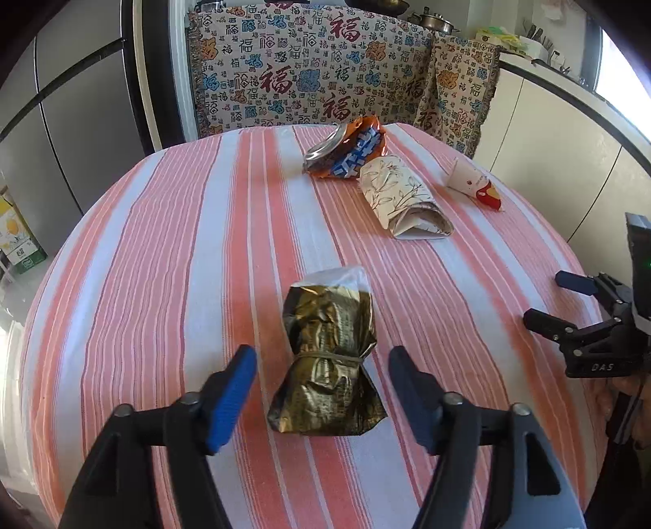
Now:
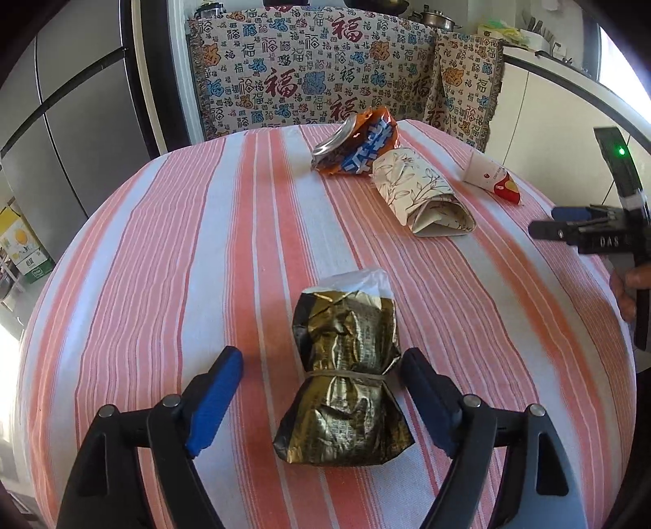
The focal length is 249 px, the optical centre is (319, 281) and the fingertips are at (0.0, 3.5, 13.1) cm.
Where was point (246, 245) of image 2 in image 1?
[241, 243]
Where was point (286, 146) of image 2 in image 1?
[280, 147]
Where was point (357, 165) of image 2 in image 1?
[345, 170]
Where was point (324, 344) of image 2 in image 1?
[309, 330]
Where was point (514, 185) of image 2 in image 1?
[495, 192]
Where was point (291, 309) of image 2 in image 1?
[282, 300]
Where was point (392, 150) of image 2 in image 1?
[379, 157]
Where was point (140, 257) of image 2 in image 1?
[141, 252]
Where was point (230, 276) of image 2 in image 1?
[227, 272]
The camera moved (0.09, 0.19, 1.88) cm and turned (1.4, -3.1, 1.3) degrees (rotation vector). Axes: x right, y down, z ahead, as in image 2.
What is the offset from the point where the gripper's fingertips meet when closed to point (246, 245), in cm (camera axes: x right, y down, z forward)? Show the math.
In image 1: (241, 243)
Lens distortion: small
Without the rotation = (241, 243) rotated by (-1.4, 3.1, -1.3) degrees = (255, 251)
Shift in x = 255 - 246 = 9 px, too small to triangulate
Estimated depth ≈ 16.6 cm
Right of the camera ≈ -5.1 cm
Down from the camera ≈ -2.5 cm
From the fingertips = (right, down, depth) - fingertips = (-5.1, -2.5, 16.6) - (0.0, 3.5, 13.1) = (-5.1, -6.0, 3.5) cm
Between the fingers? no
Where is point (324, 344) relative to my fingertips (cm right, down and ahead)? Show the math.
In image 1: (309, 330)
Lens distortion: small
Without the rotation = (309, 330) rotated by (-1.4, 3.1, -1.3) degrees = (324, 336)
Shift in y = 336 - 344 = -8 px, too small to triangulate
Estimated depth ≈ 9.7 cm
Right of the camera = (x - centre x) · depth / focal length = (324 - 319) · 9.7 / 249 = 0.2 cm
Down from the camera = (y - centre y) · depth / focal length = (344 - 281) · 9.7 / 249 = 2.5 cm
From the fingertips = (right, down, depth) - fingertips = (0.2, 2.5, 9.7) - (0.0, 3.5, 13.1) = (0.2, -1.0, -3.4) cm
Between the fingers? no
